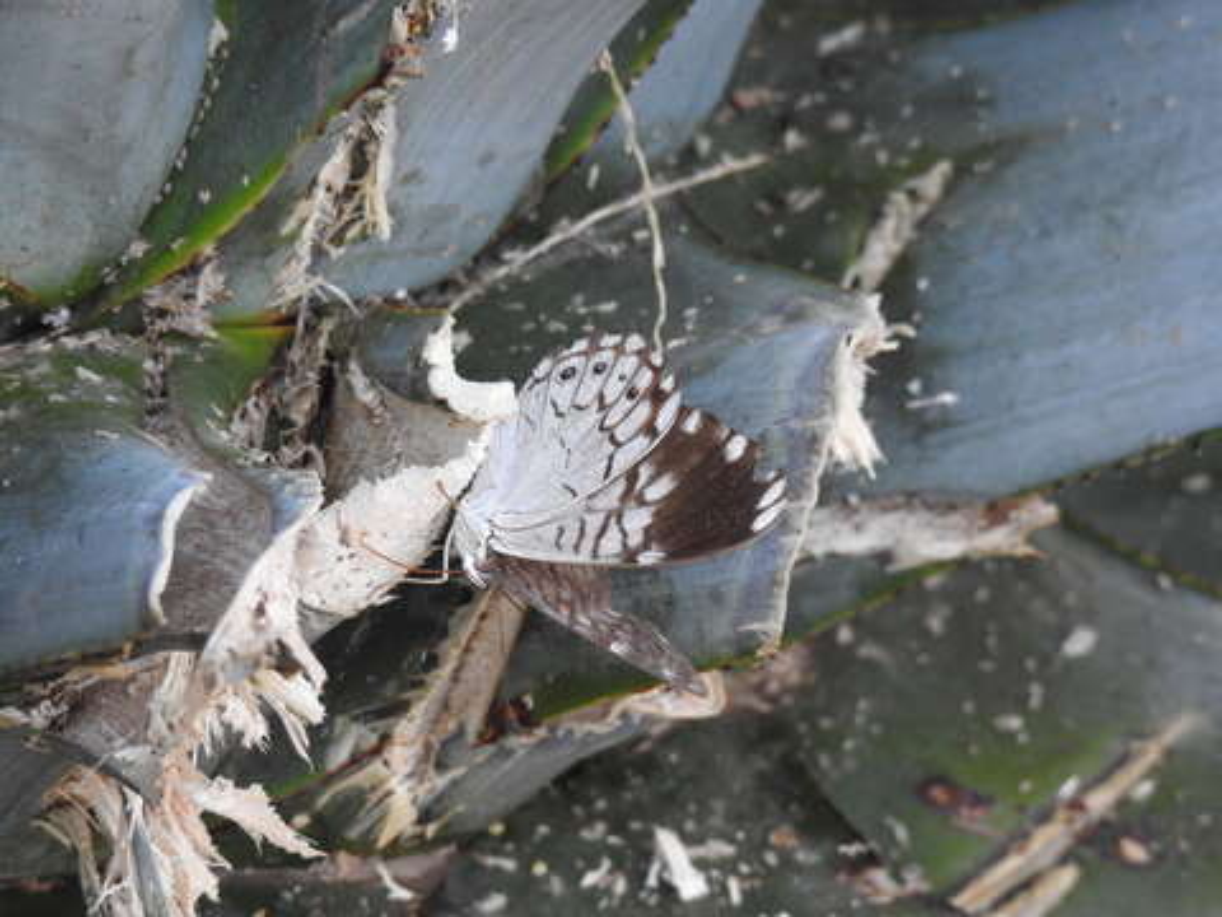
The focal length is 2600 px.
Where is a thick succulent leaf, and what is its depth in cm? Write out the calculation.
Position in the image: (716, 373)
Edges: (635, 683), (701, 245)
Size in pixels = √((701 - 635)² + (683 - 245)²) = 443 px
Physical size ≈ 5.3 cm
Depth = focal length × physical size / size in pixels = 2600 × 5.3 / 443 = 31.1 cm
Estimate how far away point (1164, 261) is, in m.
0.342
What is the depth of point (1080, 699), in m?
0.381
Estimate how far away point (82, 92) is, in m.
0.283
